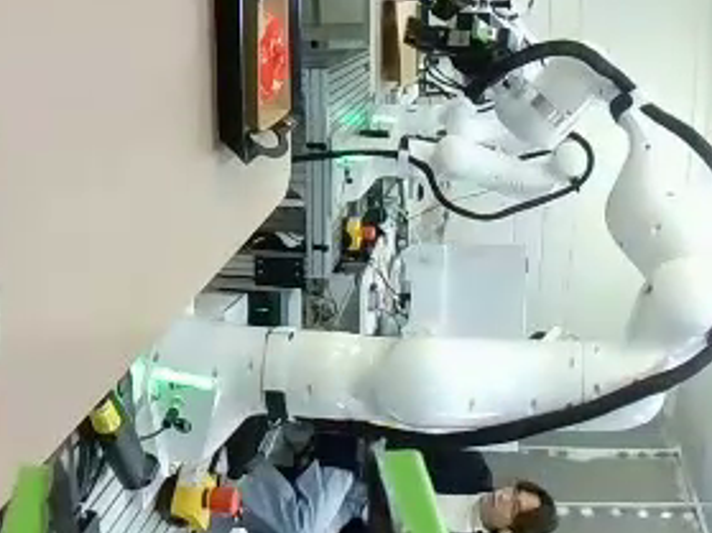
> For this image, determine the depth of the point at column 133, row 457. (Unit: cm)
Approx. 99.8 cm
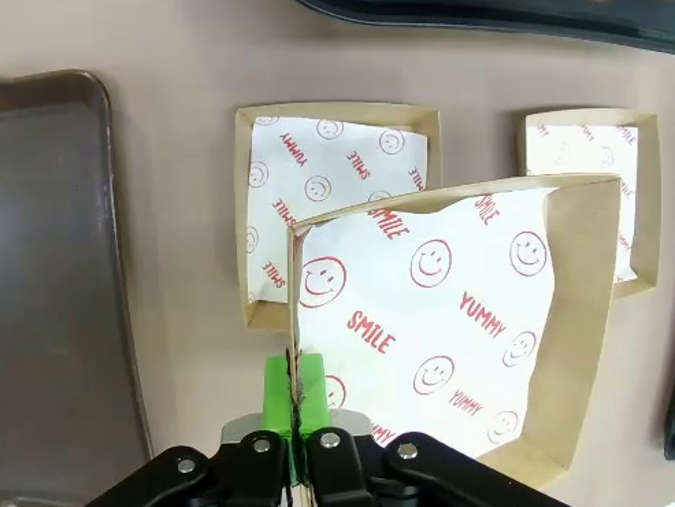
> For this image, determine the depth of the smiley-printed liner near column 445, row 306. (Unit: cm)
Approx. 16.0 cm
